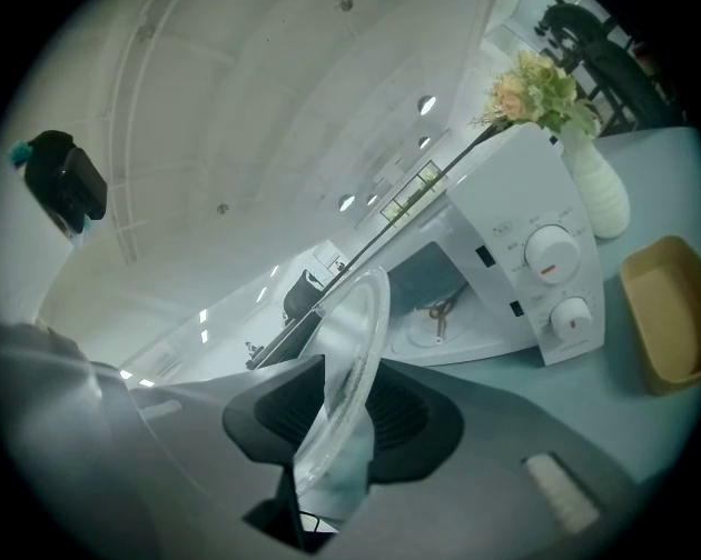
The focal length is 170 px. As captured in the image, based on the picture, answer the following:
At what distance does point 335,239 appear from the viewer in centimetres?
538.4

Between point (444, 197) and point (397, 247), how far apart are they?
71 mm

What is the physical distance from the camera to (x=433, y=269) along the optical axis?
17.70 inches

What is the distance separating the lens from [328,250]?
5558 millimetres

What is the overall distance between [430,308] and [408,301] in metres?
0.113

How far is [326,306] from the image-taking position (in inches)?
13.47

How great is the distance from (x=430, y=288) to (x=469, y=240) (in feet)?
1.122

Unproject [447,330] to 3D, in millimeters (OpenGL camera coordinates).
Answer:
(181, -95, -283)

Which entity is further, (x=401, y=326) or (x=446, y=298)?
(x=401, y=326)

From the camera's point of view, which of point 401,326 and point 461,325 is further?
point 401,326

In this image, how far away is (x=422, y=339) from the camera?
326 mm

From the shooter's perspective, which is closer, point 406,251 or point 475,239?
point 475,239

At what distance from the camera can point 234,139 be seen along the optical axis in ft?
5.091

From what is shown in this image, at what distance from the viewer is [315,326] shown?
1.144 ft

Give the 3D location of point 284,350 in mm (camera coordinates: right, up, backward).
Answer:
(-130, -140, -307)

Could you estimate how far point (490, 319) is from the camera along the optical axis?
214mm

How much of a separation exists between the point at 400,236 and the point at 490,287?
4.34 inches
